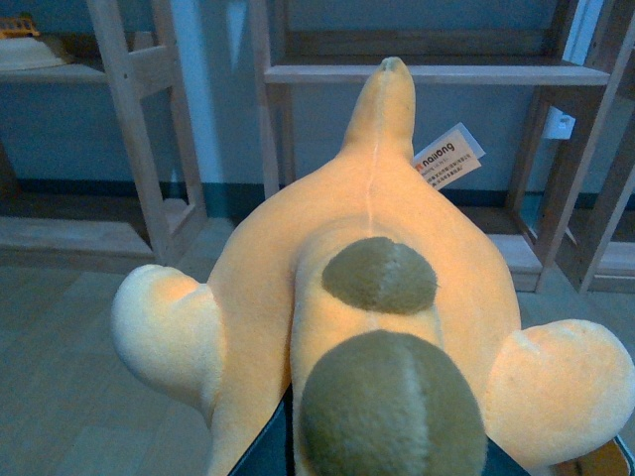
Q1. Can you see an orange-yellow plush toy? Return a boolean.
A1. True

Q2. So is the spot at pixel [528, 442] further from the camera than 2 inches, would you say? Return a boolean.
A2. True

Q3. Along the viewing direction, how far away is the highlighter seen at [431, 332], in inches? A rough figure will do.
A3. I can't spot any highlighter.

